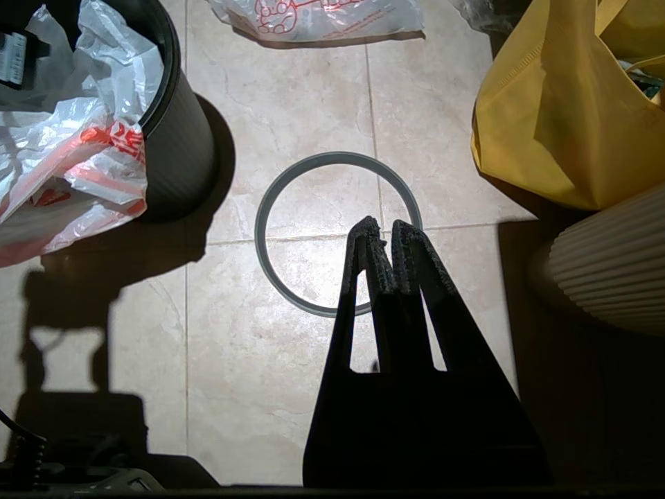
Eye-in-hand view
range to the surface at (132, 245):
70.2 cm.
the surface at (582, 402) range from camera:
63.2 cm.
camera-to-surface at (123, 456) distance:
59.5 cm.
depth to the surface at (627, 355):
64.6 cm.
depth at the surface at (190, 193):
64.7 cm.
the surface at (370, 46) distance from lens:
77.4 cm.
the surface at (228, 136) depth:
73.3 cm.
